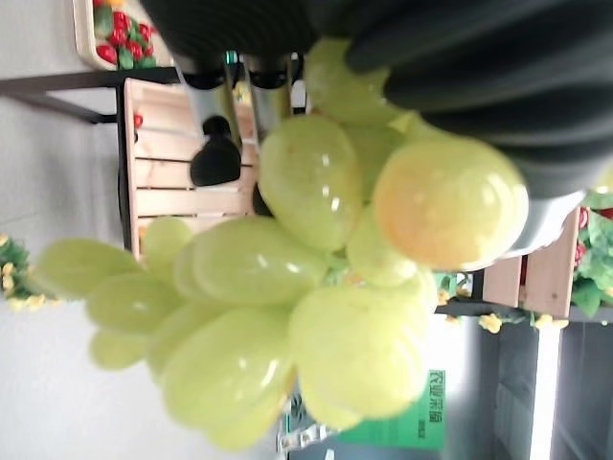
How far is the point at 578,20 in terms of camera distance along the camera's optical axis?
0.135ft

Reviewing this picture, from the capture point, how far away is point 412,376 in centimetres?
6.1

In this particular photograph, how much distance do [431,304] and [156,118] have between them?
844 mm

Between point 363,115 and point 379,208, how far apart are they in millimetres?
24

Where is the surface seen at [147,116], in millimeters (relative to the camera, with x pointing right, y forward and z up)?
(-399, 727, 317)

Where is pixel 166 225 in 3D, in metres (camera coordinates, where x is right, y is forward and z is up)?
(-0.052, 0.107, 0.008)

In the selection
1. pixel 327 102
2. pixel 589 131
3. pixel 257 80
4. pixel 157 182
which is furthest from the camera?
pixel 157 182

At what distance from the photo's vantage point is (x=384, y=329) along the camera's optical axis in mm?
63

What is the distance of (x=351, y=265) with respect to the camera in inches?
2.95

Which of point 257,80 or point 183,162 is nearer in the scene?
point 257,80

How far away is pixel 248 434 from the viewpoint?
7.3 centimetres

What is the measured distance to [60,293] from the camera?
9.0 centimetres

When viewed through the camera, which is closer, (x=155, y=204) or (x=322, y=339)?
(x=322, y=339)

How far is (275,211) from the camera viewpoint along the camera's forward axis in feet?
0.238

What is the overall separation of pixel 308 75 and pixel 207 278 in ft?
0.175

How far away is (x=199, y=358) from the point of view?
0.218 ft

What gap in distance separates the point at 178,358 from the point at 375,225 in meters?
0.054

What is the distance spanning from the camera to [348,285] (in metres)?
0.075

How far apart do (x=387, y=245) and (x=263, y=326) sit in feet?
0.114

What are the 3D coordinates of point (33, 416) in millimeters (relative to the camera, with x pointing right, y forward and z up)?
(-794, 839, -479)

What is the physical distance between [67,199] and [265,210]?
1.206 m

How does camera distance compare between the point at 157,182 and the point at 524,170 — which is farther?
the point at 157,182

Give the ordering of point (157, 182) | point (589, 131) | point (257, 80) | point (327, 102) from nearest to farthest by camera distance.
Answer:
point (589, 131), point (327, 102), point (257, 80), point (157, 182)
